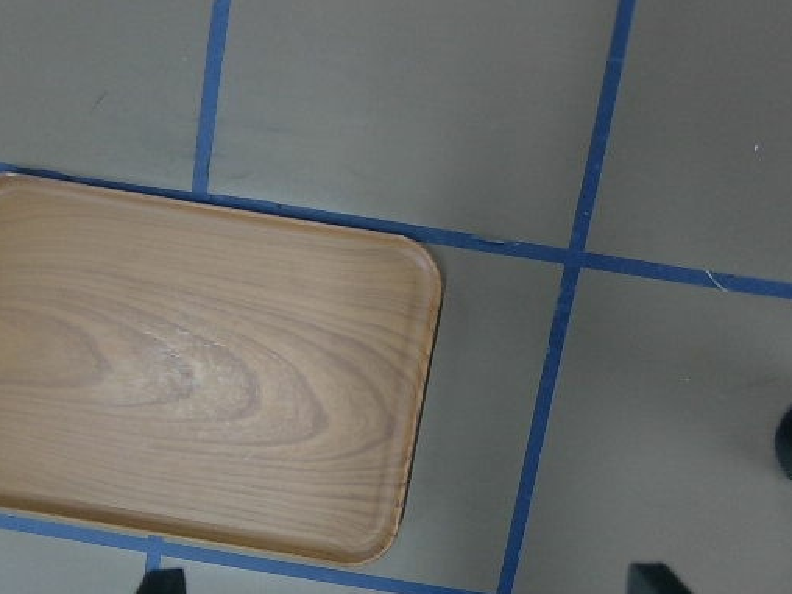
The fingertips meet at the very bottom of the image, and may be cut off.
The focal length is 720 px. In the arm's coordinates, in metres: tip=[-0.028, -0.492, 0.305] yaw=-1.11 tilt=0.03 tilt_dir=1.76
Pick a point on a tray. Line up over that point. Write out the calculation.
Tray: pixel (173, 368)
Going straight down, the gripper lands at: (382, 362)
Gap right in the picture: about -0.138 m
Gap up in the picture: about -0.002 m
Picture right, in the arm's axes = (cos(yaw), sin(yaw)) = (cos(-1.11), sin(-1.11)) = (0.445, -0.896)
Picture up, in the arm's axes = (-sin(yaw), cos(yaw)) = (0.896, 0.445)
Move = gap right * picture right + gap up * picture up = -0.138 * (0.445, -0.896) + (-0.002) * (0.896, 0.445) = (-0.063, 0.123) m
Target = tip + move = (-0.028, -0.492) + (-0.063, 0.123) = (-0.091, -0.369) m
Distance to move = sqrt((-0.063)^2 + 0.123^2) = 0.138 m
Lined up already (within 0.02 m)? 0.138 >= 0.02, so no
